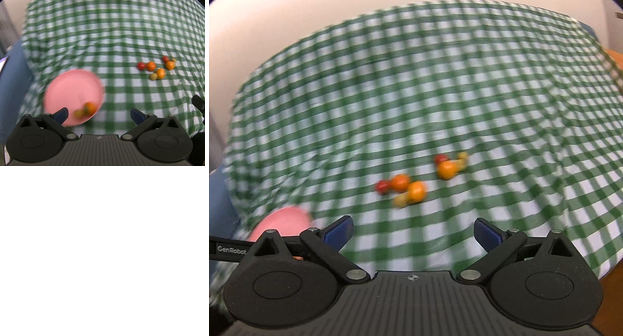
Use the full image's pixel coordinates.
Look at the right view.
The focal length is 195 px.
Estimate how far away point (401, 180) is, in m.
0.40
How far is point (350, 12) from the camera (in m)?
0.55
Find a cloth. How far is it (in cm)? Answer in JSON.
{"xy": [442, 90], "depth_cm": 56.4}
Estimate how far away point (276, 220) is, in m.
0.38
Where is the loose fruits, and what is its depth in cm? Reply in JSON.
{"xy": [415, 191], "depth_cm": 36.7}
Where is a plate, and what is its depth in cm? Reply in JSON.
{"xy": [284, 223], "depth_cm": 38.0}
